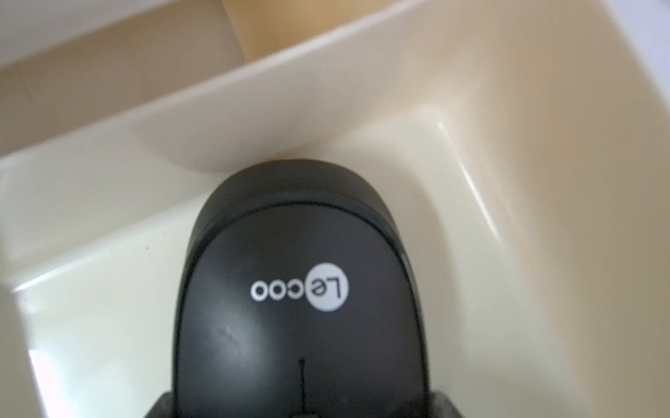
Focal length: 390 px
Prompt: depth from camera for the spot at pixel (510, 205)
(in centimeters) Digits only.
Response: 12.3

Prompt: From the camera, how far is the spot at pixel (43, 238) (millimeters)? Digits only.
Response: 90

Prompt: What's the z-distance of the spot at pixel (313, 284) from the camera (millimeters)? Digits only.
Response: 78

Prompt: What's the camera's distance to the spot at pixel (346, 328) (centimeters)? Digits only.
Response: 7.8

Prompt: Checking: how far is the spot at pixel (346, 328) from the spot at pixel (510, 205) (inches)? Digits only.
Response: 2.8

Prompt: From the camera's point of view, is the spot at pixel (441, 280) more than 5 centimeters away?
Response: yep

